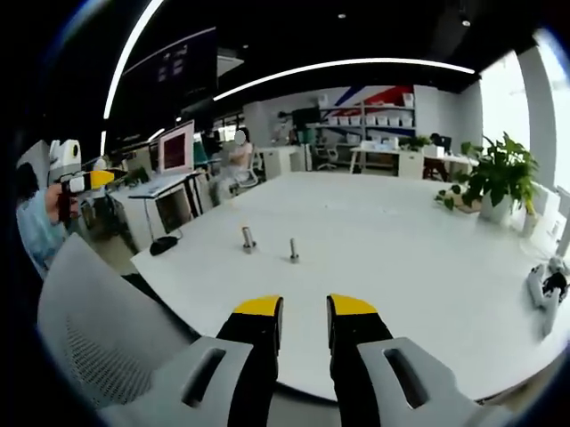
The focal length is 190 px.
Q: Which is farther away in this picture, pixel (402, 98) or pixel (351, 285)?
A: pixel (402, 98)
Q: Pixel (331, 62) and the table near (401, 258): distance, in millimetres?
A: ~4490 mm
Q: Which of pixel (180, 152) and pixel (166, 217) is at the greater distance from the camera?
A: pixel (166, 217)
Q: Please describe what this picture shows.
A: A wide-angle view from a gripper with yellow-tipped fingers shows a white table bearing two small upright metallic objects, with a potted plant, desks, shelves and people in an office-like room around it.
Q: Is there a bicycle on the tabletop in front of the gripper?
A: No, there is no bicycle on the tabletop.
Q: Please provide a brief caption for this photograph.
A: Gripper facing a white table in an office
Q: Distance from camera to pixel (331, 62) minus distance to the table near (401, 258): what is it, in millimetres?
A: ~2809 mm
